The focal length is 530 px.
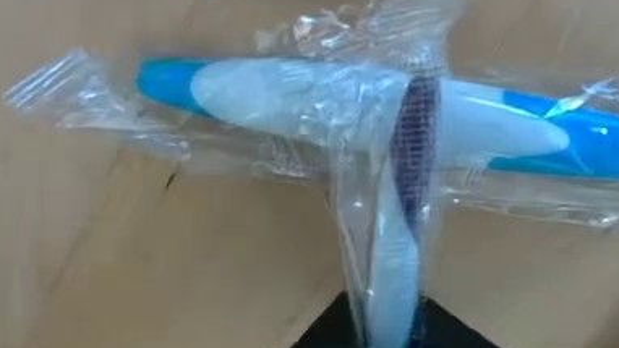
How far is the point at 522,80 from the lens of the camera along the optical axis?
85 millimetres

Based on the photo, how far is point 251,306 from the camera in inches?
4.11

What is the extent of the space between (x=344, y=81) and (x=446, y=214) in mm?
30

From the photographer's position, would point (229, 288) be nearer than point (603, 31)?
No

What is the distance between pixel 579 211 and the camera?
0.299 feet

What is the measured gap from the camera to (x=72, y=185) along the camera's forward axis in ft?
0.326

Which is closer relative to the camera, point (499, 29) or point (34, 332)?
point (499, 29)

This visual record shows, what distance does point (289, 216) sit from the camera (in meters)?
0.097

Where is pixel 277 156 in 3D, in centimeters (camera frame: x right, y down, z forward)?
(-0.6, -0.3, 9.4)

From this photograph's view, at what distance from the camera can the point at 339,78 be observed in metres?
0.086

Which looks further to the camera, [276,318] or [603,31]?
[276,318]

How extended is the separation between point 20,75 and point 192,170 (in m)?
0.033

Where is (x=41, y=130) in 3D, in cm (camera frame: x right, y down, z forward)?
(-4.8, -0.8, 9.6)

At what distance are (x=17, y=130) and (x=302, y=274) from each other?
0.058 meters

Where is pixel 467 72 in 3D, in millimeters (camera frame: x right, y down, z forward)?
(26, -16, 86)

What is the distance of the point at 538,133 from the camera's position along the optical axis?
0.084 metres

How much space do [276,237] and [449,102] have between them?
40 mm

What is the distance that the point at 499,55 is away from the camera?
3.29 inches

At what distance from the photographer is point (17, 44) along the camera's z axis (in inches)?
3.61

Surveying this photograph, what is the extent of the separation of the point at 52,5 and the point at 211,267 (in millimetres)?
53

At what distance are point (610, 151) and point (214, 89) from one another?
0.065 metres
